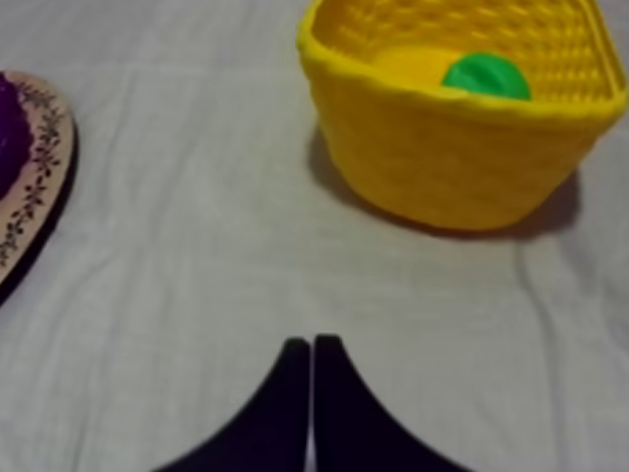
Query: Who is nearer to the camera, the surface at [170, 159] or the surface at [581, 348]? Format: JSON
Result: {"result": "surface at [581, 348]"}
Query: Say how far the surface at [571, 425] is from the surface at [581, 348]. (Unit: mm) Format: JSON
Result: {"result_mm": 47}
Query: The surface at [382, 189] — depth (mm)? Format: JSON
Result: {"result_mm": 297}
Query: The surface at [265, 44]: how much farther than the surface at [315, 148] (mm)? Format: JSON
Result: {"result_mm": 81}
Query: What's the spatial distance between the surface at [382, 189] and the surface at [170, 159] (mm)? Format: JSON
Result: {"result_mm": 152}
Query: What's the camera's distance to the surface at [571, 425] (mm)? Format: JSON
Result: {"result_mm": 239}
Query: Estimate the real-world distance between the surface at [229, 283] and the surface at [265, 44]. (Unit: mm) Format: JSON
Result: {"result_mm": 240}
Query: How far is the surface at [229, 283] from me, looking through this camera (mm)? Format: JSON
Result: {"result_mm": 296}
